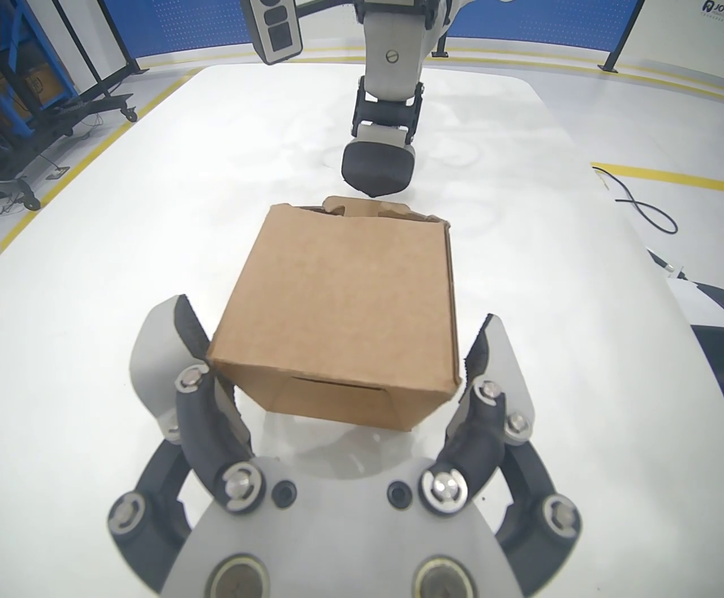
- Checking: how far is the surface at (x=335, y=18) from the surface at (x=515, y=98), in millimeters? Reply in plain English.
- The Euclidean distance from the surface at (x=335, y=18) to the surface at (x=515, y=98) measures 2704 mm.
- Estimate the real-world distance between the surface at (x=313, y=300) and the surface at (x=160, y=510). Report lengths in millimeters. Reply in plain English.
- The distance of the surface at (x=313, y=300) from the surface at (x=160, y=510) is about 74 mm.
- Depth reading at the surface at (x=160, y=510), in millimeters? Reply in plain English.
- From the viewpoint of this photo, the surface at (x=160, y=510) is 65 mm away.
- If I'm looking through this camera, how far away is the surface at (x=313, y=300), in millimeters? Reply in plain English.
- Along the camera's viewing axis, the surface at (x=313, y=300) is 100 mm out.
